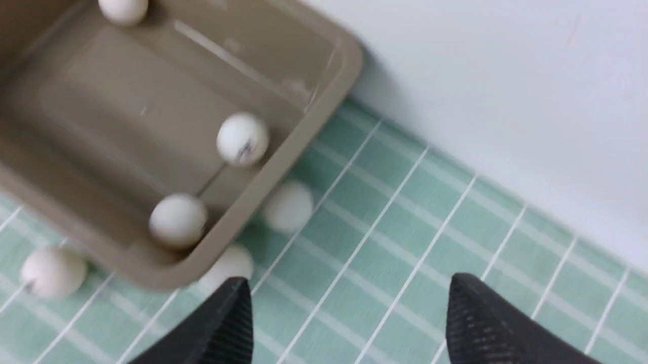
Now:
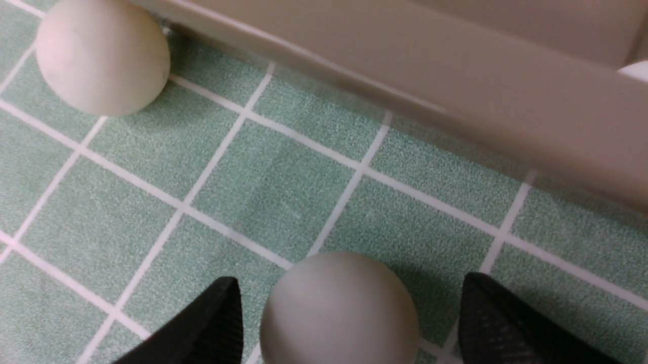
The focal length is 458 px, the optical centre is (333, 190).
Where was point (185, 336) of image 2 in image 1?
on the gripper
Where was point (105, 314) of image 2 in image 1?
out of view
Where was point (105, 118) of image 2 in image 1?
out of view
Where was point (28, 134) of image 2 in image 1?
out of view
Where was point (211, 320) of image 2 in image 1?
on the gripper
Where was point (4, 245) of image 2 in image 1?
out of view
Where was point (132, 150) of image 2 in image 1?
out of view
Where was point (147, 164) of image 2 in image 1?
out of view
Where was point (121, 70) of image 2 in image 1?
out of view
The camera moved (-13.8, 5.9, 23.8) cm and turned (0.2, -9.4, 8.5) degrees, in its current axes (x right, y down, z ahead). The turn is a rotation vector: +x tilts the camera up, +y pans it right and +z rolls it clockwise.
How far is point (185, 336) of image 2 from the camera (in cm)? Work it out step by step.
In image 1: it moves with the camera, so can't triangulate
Depth ~ 8.8 cm
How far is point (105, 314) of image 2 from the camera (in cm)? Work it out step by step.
In image 1: out of view, so can't triangulate
Depth ~ 14.9 cm
